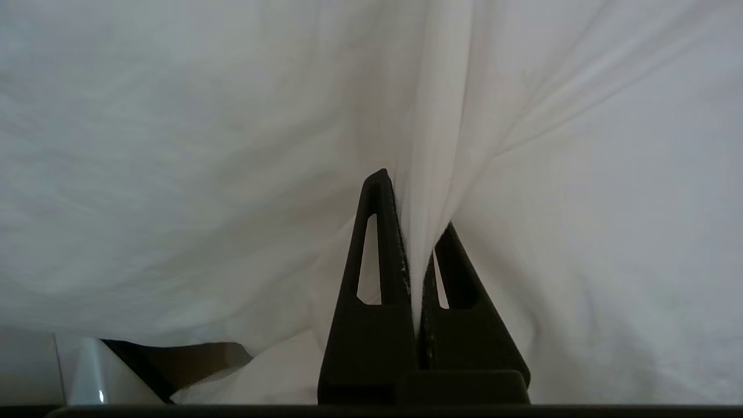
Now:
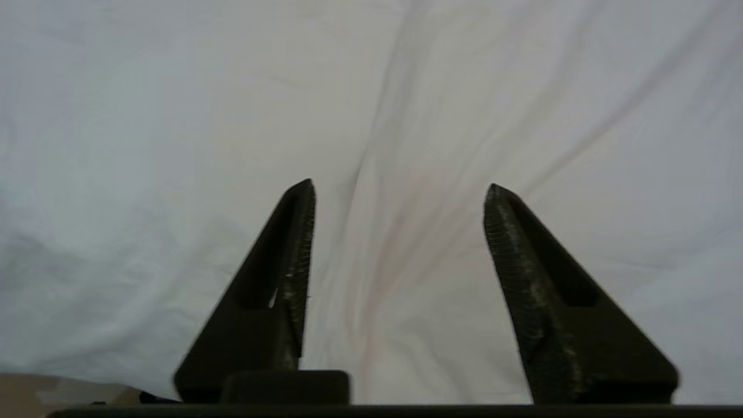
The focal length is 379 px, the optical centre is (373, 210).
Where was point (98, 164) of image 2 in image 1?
out of view
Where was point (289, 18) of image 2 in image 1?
out of view
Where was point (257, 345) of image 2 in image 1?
on the gripper
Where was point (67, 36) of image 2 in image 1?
out of view
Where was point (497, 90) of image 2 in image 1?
out of view
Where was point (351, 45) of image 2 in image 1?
out of view
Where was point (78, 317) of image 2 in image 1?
out of view
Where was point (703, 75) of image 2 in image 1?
out of view
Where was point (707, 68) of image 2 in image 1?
out of view
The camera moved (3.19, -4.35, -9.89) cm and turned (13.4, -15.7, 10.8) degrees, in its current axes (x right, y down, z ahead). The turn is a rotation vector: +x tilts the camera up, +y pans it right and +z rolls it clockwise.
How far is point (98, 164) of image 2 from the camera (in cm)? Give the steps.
Same point in image 1: out of view, so can't triangulate
Depth ~ 27.7 cm
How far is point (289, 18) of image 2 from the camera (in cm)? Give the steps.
Same point in image 1: out of view, so can't triangulate
Depth ~ 33.1 cm
